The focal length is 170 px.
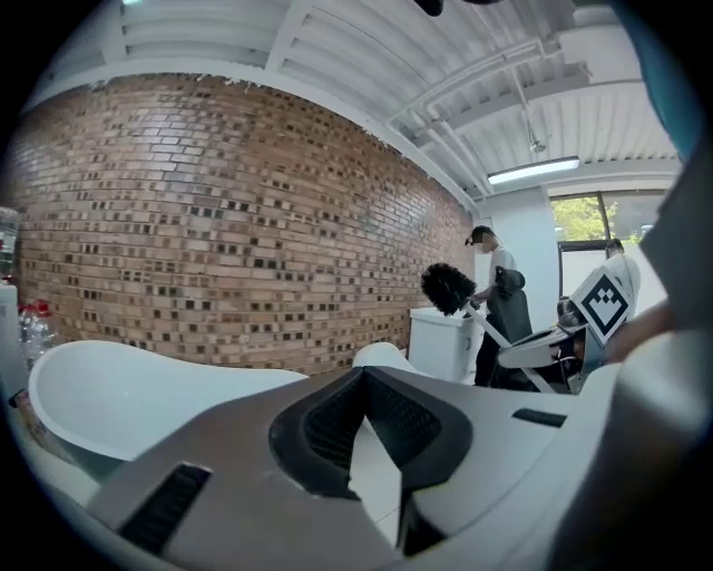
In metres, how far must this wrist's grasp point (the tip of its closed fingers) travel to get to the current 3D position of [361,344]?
1.253

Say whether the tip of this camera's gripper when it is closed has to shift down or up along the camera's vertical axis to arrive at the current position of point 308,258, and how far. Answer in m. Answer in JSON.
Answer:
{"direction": "up", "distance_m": 0.192}

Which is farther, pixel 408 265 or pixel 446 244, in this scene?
pixel 446 244

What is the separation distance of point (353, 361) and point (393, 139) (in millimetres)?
2058

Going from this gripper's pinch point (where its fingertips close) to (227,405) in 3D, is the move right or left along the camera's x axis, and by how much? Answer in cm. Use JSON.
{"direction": "left", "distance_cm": 6.8}

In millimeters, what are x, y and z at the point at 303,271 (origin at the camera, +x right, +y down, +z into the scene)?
(-350, -53, 1017)

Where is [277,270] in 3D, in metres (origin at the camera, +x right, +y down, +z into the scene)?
(-0.478, -0.056, 0.927)

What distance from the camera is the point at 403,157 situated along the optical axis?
1.560m

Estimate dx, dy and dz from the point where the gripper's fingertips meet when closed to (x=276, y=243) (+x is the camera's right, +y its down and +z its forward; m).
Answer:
(-0.494, -0.267, 0.808)

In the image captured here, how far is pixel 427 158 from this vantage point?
1597mm

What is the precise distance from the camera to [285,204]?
3.064 ft

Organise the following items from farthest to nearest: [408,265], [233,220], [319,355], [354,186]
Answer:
[408,265]
[354,186]
[319,355]
[233,220]

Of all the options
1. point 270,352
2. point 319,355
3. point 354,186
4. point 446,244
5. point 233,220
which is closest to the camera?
point 233,220

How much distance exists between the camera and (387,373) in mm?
98

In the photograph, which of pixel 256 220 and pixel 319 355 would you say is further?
pixel 319 355

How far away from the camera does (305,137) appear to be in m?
0.966

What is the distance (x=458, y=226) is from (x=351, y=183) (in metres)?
1.891

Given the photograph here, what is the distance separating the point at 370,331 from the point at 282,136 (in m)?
1.589

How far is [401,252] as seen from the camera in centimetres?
152.2

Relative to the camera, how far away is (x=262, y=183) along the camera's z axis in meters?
0.843

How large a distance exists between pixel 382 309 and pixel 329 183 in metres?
1.068

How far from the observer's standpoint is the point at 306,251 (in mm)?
1024

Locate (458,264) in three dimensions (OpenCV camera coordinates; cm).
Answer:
(143.9, -22.1, 224.1)

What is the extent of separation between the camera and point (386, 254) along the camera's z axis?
55.42 inches

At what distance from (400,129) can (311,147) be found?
52.21 inches

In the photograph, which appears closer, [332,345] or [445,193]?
[332,345]

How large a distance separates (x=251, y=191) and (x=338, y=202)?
57.9cm
